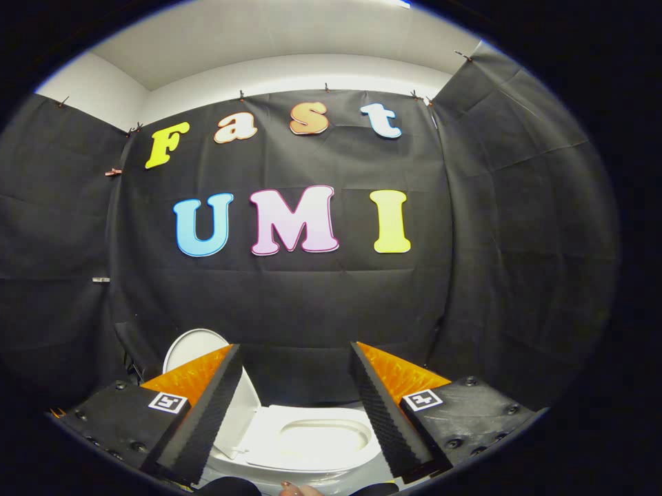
Q: What is the depth value of the black cloth wall near [292, 310]? A rough figure will do.
A: I'd say 91 centimeters.
Q: Distance of the black cloth wall near [292, 310] relative to pixel [309, 339]? A rough figure will do.
A: Best guess: 17 centimeters.
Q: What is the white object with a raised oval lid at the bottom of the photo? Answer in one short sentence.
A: It is a toilet.
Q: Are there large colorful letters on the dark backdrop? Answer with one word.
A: Yes
Q: How far away from the viewer does pixel [260, 152] sit? A rough figure will do.
A: Looks like 100 centimeters.
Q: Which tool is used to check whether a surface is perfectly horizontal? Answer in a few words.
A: A spirit level
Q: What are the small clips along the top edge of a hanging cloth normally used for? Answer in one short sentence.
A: They are used to hold the cloth in place.
Q: How far away does pixel [480, 176] sit from the point where this was shot? A rough figure will do.
A: 83 centimeters, roughly.
